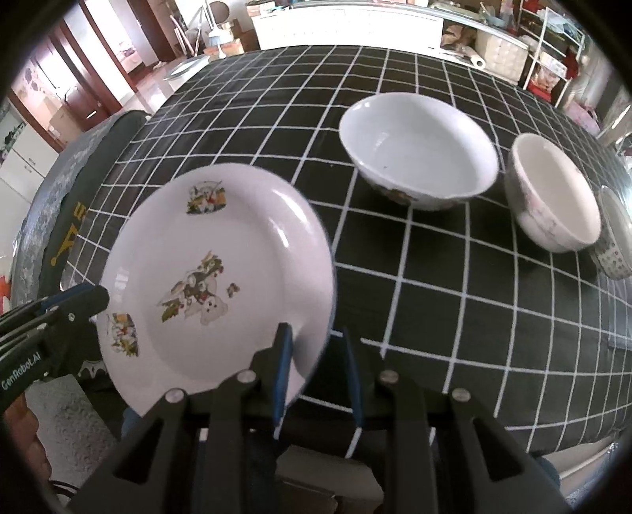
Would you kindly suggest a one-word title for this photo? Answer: Tableware
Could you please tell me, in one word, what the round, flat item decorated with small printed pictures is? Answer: Plate
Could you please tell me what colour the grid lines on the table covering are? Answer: The grid lines are white.
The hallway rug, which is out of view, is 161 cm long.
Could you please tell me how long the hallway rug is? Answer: 161 cm
Is the surface at <234, 358> or is the large white bowl at <419, 150> the farther one from the camera? Answer: the large white bowl at <419, 150>
